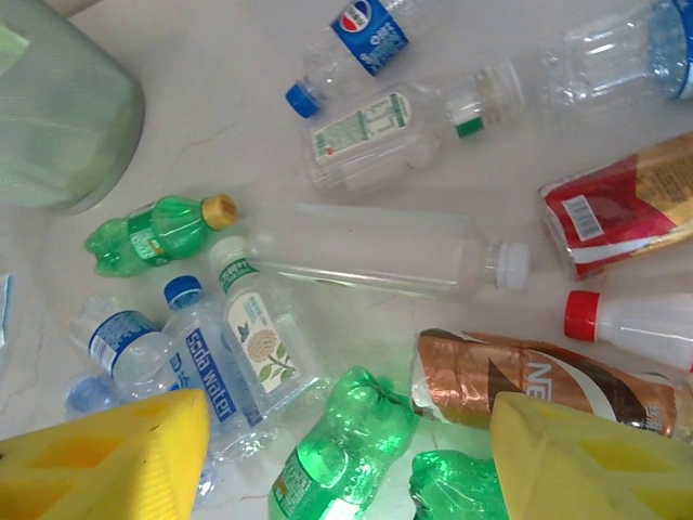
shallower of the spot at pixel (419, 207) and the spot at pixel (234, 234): spot at pixel (419, 207)
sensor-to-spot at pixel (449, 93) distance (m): 0.301
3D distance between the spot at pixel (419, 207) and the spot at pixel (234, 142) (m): 0.220
